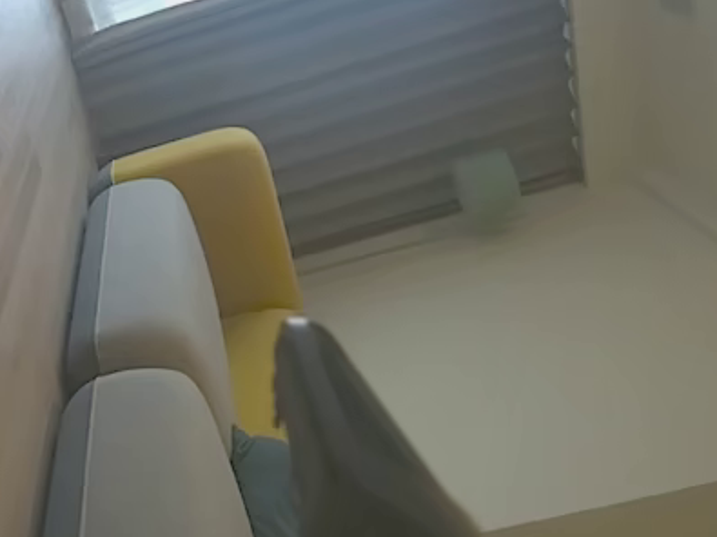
depth to the spot at pixel <97, 467> ... 1.63 m
depth to the spot at pixel <707, 135> ... 3.75 m
the spot at pixel <658, 320> observed depth ... 3.37 m
the spot at pixel <73, 213> distance from viewpoint ... 2.67 m
the spot at pixel <434, 200> camera distance ... 4.18 m
camera range to the spot at pixel <324, 26> ... 3.71 m
